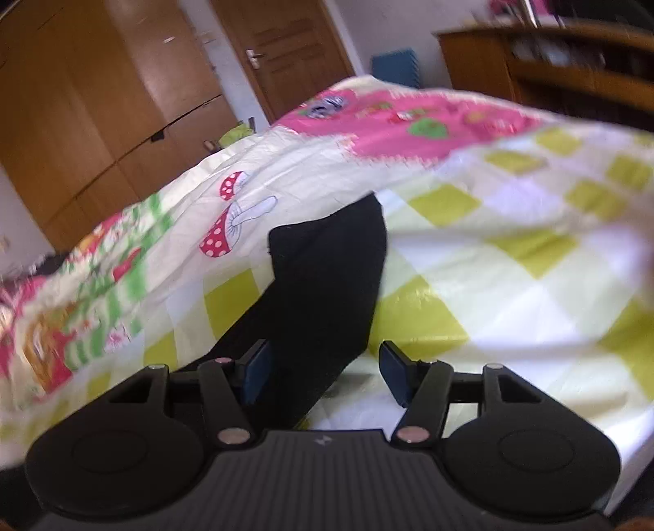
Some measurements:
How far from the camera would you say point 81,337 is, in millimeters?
about 336 millimeters
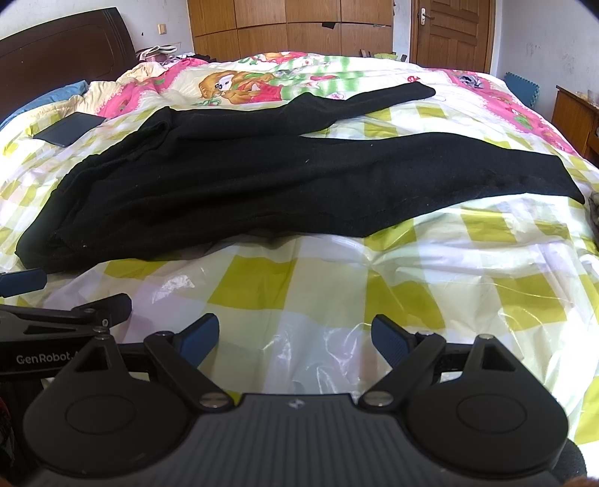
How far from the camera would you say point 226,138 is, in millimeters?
about 361 millimeters
